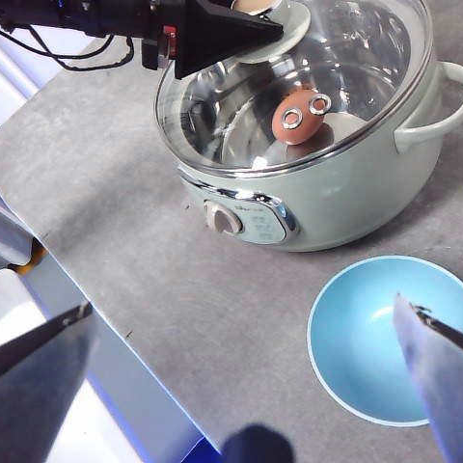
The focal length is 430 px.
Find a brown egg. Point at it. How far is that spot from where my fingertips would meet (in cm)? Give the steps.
Where the fingertips would meet: at (249, 314), depth ~ 13.4 cm
Brown egg: at (298, 115), depth ~ 31.4 cm
Forward = object depth - fingertip depth = 31.4 - 13.4 = 18.0 cm
Right of the fingertips ~ 3.5 cm
Down from the fingertips ~ -10.9 cm
Total distance = sqrt(forward**2 + right**2 + down**2) = sqrt(18.0**2 + 3.5**2 + (-10.9)**2) = 21.3 cm
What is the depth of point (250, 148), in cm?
47.0
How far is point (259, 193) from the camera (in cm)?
33.2
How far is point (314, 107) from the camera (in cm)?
31.5
